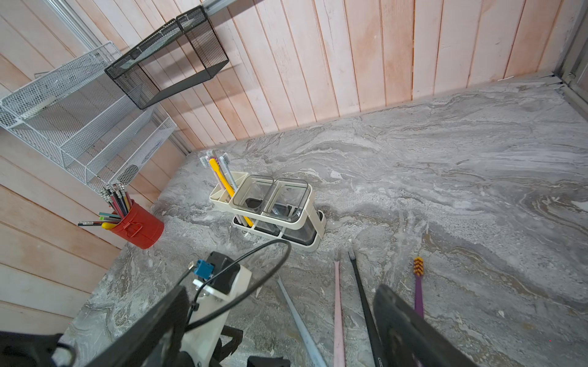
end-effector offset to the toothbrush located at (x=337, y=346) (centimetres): 8 to the right / 25 down / 11 forward
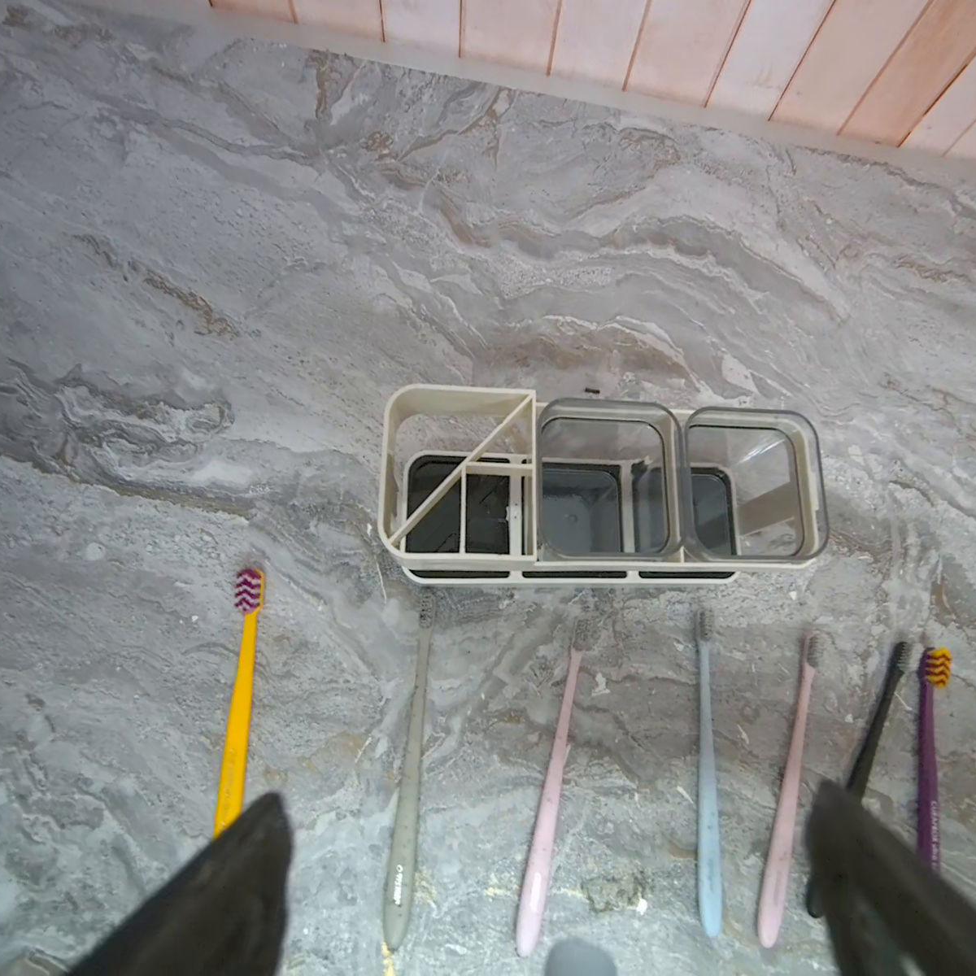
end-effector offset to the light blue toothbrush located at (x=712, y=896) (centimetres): 10 to the right / 27 down / 13 forward
